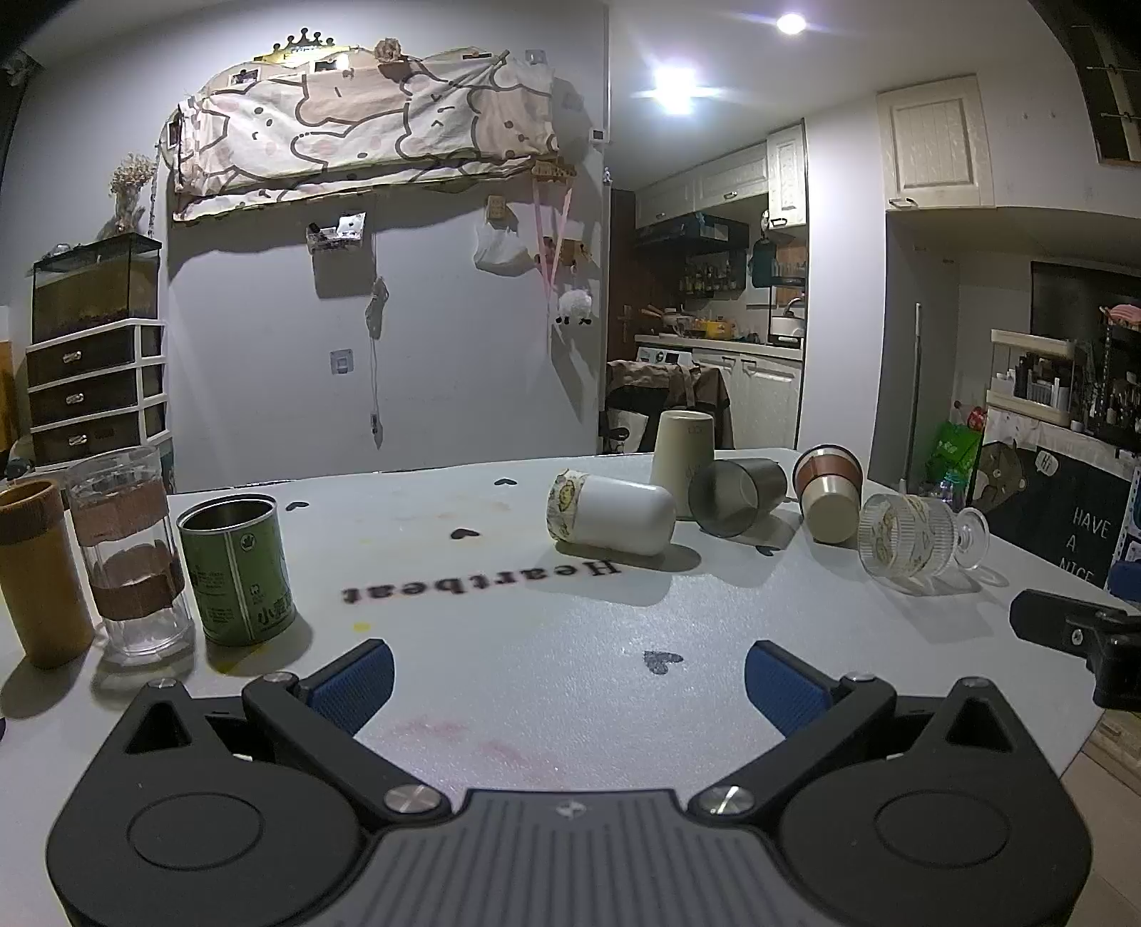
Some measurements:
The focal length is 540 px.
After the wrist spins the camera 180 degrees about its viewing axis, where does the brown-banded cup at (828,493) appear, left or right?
left
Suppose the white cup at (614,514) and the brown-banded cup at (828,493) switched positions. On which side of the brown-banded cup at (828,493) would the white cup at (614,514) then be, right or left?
right
